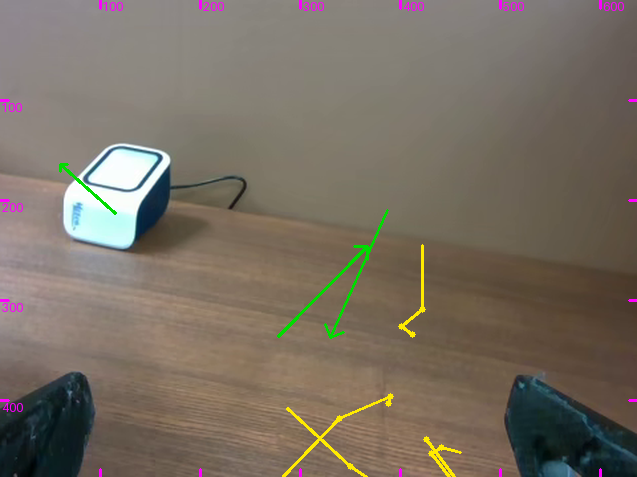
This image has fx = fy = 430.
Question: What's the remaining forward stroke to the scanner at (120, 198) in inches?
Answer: 14.9in

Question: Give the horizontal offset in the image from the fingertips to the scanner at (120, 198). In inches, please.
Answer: left by 7.9in

